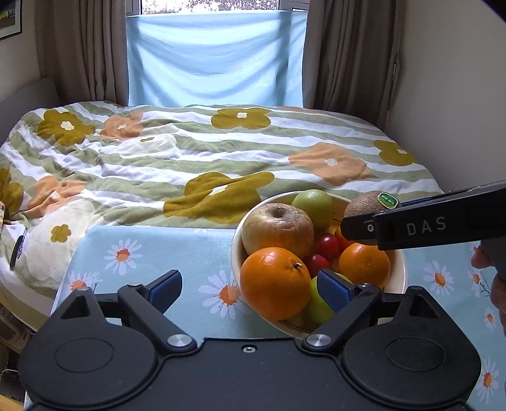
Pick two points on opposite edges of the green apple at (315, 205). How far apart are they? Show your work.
Real size ~ 5.2 cm
Endpoints: (303, 191), (331, 224)
Size in pixels = sqrt((331 - 303)**2 + (224 - 191)**2) = 43 px
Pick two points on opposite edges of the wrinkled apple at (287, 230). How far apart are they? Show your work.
Real size ~ 7.3 cm
Endpoints: (242, 227), (314, 232)
Size in pixels = sqrt((314 - 242)**2 + (232 - 227)**2) = 72 px
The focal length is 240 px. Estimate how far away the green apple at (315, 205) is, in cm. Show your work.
Depth = focal length * real size / size in pixels = 240 * 5.2 / 43 = 29.0 cm
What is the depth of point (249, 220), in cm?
23.4
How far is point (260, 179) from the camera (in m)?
0.66
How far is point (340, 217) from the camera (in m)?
0.30
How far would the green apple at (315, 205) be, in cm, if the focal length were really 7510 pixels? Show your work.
Depth = focal length * real size / size in pixels = 7510 * 5.2 / 43 = 908.2 cm
